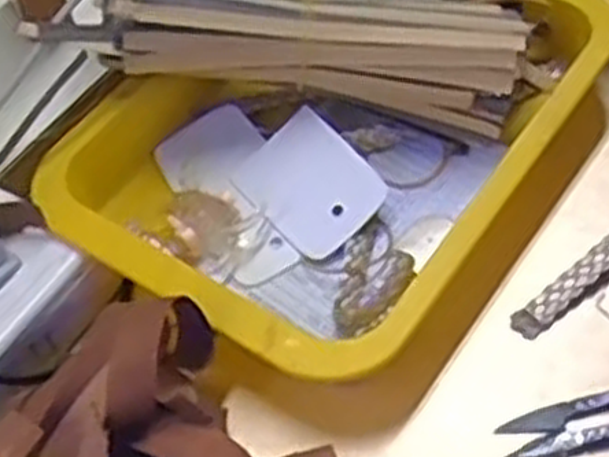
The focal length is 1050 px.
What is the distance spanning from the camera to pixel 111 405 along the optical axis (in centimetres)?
39.8

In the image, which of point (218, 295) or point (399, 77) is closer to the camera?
point (218, 295)

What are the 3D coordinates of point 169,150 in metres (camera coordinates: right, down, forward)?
(-0.069, -0.040, 0.544)

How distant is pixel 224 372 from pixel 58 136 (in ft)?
0.483

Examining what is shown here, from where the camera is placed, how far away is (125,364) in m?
0.398

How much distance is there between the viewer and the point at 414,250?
488 millimetres

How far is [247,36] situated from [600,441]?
240mm

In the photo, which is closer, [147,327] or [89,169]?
[147,327]

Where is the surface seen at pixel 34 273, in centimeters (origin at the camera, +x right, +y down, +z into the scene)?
(-11.8, 2.0, 46.8)

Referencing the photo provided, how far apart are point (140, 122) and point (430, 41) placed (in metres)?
0.145

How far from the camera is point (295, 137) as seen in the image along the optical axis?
521 mm

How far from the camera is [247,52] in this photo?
496mm

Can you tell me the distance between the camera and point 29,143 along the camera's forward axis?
20.22 inches

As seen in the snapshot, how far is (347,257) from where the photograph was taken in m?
0.483

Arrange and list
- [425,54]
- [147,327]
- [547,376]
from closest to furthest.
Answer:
[147,327] < [547,376] < [425,54]

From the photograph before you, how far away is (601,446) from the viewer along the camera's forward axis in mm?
422

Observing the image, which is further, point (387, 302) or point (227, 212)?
point (227, 212)

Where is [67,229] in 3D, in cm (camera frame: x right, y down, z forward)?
(-10.5, 0.1, 47.2)

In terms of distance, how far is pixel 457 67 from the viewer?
48.8cm

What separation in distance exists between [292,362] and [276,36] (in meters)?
0.161

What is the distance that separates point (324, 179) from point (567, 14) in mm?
146

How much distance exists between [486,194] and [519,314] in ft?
0.181

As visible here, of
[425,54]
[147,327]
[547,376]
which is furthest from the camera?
[425,54]
